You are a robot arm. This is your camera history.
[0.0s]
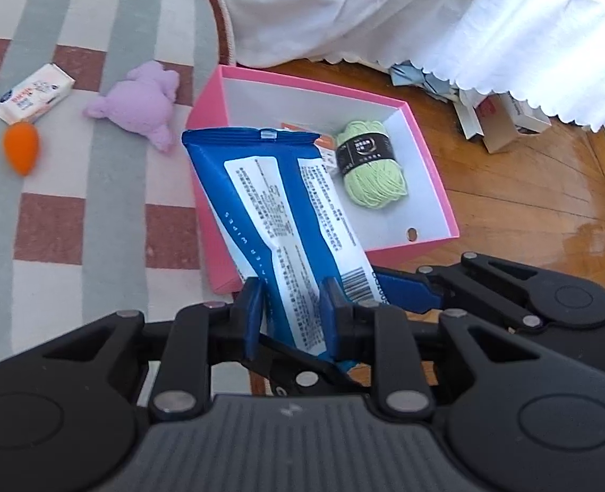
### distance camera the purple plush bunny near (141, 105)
approximately 37.5 centimeters

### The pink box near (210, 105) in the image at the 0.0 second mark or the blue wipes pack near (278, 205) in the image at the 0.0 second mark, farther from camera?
the pink box

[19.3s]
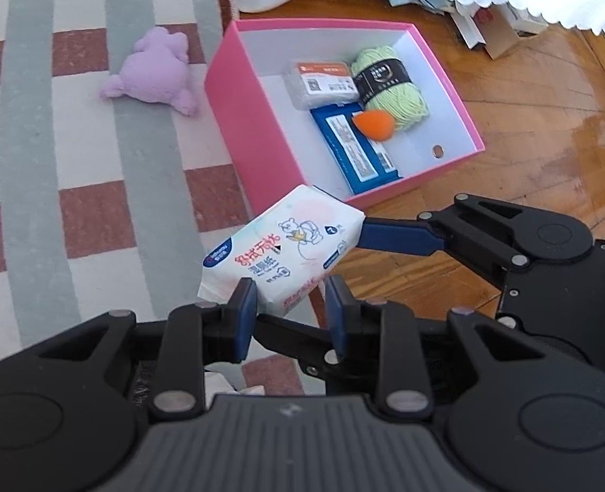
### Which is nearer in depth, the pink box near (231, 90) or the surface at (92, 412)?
the surface at (92, 412)

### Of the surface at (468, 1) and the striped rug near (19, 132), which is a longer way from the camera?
the surface at (468, 1)

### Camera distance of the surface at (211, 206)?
approximately 39.6 centimeters

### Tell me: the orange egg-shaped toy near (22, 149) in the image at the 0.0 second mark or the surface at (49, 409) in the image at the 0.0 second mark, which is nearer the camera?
the surface at (49, 409) in the image at the 0.0 second mark

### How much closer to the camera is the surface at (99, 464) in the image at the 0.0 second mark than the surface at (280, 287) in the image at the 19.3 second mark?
12.5 centimeters

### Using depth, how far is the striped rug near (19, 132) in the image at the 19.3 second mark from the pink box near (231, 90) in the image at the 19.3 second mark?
approximately 22.9 centimeters

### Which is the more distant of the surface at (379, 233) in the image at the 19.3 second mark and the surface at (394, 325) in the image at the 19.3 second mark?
the surface at (379, 233) in the image at the 19.3 second mark

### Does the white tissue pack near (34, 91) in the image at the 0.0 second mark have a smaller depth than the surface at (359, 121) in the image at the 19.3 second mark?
yes

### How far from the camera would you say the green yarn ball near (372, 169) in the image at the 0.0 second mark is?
approximately 49.0 centimeters

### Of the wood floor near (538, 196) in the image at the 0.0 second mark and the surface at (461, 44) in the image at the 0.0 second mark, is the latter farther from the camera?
no

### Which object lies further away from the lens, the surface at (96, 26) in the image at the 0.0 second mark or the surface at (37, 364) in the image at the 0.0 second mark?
the surface at (96, 26) in the image at the 0.0 second mark

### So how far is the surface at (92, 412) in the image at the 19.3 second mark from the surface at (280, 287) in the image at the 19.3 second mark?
approximately 11.8 centimeters

